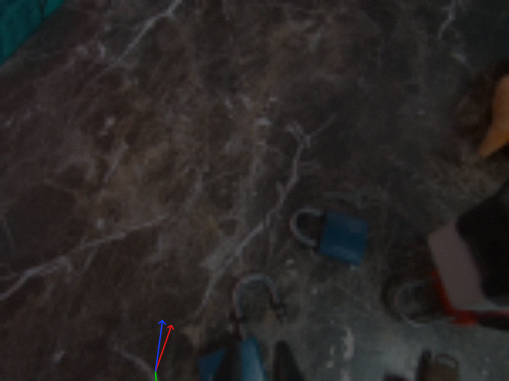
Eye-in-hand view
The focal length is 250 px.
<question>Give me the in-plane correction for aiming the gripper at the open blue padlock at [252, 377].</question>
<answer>Left by 0.1 cm, down by 8.3 cm.</answer>
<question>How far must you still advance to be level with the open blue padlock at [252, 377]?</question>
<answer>~4.4 cm.</answer>
